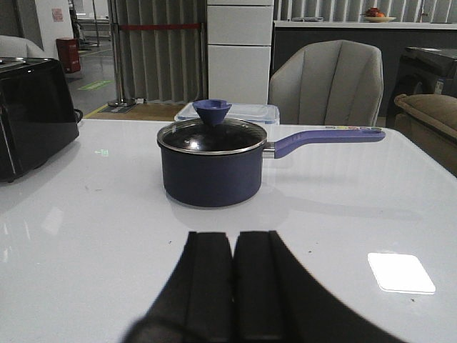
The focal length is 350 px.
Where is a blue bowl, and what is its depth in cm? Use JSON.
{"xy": [211, 110], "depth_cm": 52.4}
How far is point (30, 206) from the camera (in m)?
0.523
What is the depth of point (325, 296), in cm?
8.1
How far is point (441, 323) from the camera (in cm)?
33.3
